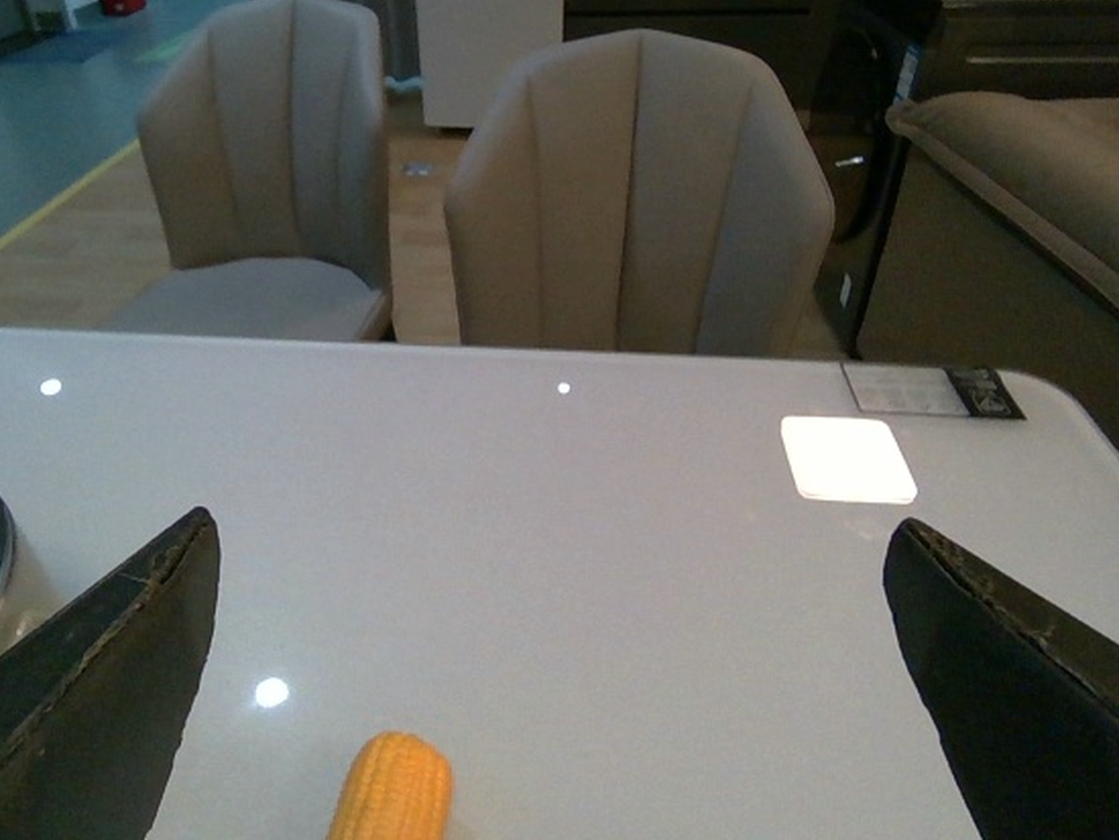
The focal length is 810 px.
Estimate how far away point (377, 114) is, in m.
1.267
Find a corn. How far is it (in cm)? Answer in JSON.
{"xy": [393, 790], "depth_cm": 38.0}
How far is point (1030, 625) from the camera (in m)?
0.078
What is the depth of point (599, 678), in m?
0.490
